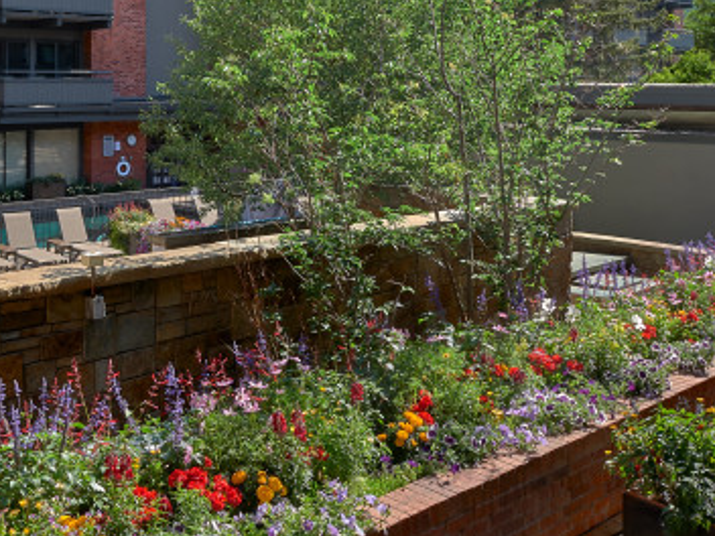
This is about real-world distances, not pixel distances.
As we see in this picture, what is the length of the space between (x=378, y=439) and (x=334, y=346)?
1.56 m

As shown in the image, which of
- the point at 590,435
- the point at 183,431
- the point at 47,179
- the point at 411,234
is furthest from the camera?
the point at 47,179

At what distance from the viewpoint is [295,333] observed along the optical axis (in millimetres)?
7635

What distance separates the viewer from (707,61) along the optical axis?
134 ft

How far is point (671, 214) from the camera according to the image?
51.8 feet

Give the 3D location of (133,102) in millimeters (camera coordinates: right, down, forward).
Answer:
(-7574, -5588, 31858)

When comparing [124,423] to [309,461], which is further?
[124,423]

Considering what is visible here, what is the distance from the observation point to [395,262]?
8.44m

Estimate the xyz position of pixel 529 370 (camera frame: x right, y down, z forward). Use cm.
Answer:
(112, 67, 689)

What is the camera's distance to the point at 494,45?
797cm

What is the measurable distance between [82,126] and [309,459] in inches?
1122

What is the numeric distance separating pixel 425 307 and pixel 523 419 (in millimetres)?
2429

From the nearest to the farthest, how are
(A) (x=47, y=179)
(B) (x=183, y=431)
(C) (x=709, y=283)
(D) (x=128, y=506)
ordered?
(D) (x=128, y=506)
(B) (x=183, y=431)
(C) (x=709, y=283)
(A) (x=47, y=179)

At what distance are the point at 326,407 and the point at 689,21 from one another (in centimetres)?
7060

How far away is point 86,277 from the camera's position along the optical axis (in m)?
6.04

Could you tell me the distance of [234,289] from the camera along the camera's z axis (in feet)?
23.5

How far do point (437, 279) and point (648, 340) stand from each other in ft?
5.73

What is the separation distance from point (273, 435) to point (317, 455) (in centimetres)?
26

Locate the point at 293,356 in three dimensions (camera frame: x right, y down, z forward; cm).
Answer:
(-45, 59, 668)

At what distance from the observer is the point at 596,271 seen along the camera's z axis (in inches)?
463

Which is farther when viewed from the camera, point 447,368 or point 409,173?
point 409,173

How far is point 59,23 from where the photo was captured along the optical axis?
30.1 metres

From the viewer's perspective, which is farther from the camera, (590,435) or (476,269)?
(476,269)
